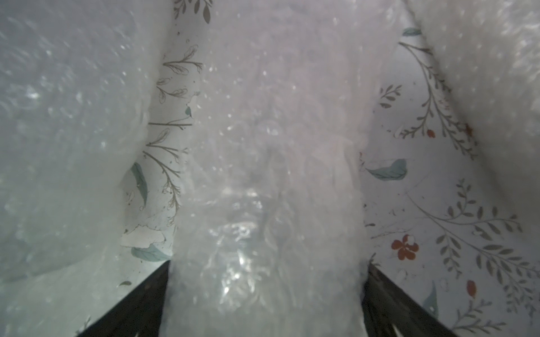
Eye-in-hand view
how far the bubble wrap @ (x=482, y=36) from gripper fingers
A rough figure will do. Reply in plain English.
I'd put it at 17 cm.

